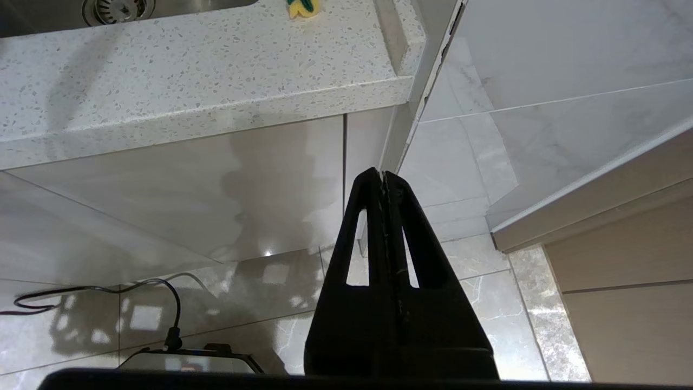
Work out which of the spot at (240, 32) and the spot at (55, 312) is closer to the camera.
the spot at (240, 32)
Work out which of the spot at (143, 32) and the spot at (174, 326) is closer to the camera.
the spot at (143, 32)
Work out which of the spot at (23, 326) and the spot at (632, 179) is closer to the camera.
the spot at (632, 179)
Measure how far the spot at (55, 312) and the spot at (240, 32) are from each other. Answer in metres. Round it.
1.18 metres
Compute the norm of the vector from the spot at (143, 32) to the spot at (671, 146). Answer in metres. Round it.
0.73 metres
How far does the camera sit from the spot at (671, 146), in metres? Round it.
0.55 metres
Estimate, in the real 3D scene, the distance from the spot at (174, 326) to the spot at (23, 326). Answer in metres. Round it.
0.49 metres
